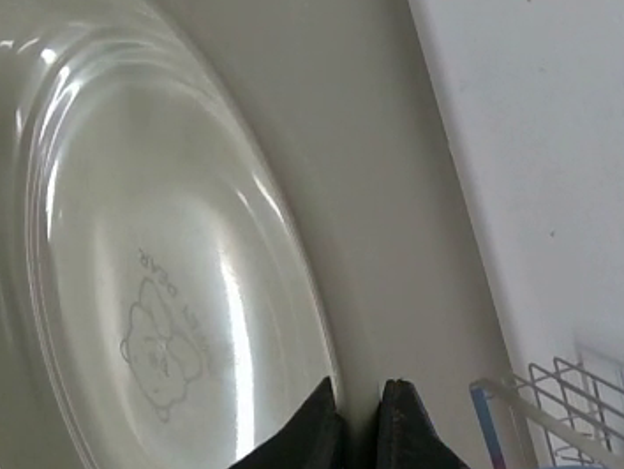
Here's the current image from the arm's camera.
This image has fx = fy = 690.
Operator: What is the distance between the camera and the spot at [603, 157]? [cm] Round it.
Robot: 51 cm
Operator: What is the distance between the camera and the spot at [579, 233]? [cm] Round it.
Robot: 58 cm
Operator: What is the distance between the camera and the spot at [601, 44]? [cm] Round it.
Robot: 47 cm
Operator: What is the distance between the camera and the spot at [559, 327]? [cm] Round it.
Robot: 67 cm
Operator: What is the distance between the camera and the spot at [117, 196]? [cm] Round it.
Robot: 20 cm
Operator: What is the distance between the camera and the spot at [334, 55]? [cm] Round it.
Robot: 76 cm
